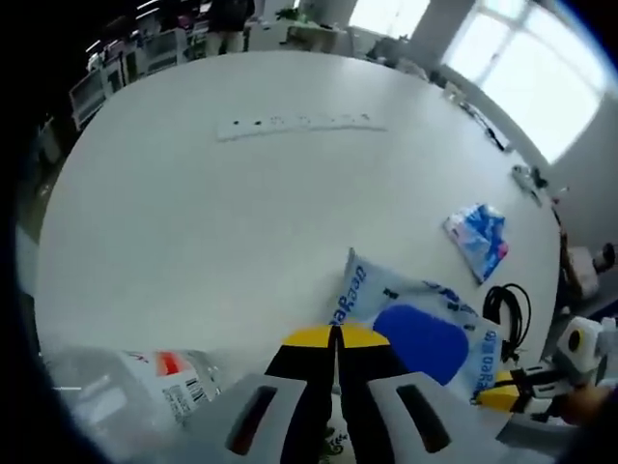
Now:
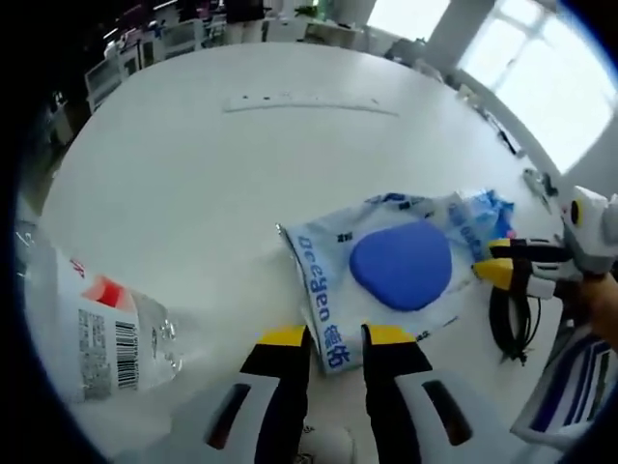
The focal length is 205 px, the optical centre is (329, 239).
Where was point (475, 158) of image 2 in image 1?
[465, 165]
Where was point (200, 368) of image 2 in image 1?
hidden
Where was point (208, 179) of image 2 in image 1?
[211, 221]
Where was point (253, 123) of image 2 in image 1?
[248, 154]
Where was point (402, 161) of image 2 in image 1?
[396, 184]
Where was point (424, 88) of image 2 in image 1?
[411, 92]
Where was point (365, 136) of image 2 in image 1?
[359, 160]
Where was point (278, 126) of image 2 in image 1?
[274, 156]
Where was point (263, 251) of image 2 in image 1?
[277, 294]
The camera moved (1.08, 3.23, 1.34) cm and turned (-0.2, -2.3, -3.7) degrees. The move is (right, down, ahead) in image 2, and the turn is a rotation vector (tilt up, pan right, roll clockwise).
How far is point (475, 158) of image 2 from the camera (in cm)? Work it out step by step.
Same point in image 1: (465, 165)
Lens distortion: too large to triangulate
Depth ≈ 34.8 cm
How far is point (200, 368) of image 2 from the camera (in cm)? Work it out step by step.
Same point in image 1: hidden, so can't triangulate
Depth ≈ 9.9 cm
